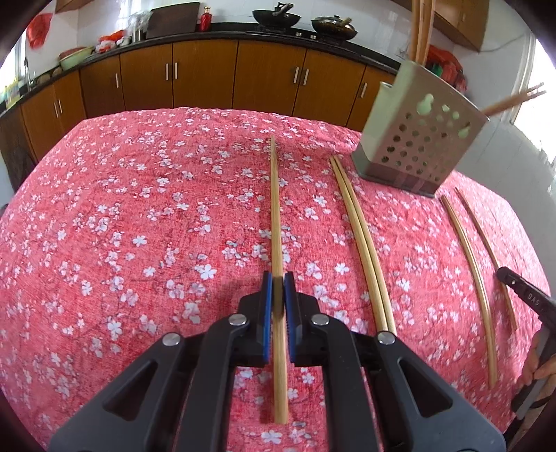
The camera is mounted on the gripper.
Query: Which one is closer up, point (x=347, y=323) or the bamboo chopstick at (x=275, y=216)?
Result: point (x=347, y=323)
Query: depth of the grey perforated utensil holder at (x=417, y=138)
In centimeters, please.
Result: 18
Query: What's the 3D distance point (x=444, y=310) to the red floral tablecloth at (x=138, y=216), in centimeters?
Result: 27
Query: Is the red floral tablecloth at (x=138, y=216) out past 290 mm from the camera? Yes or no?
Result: no
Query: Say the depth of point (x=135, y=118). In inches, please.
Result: 10
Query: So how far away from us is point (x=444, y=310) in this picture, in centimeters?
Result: 13
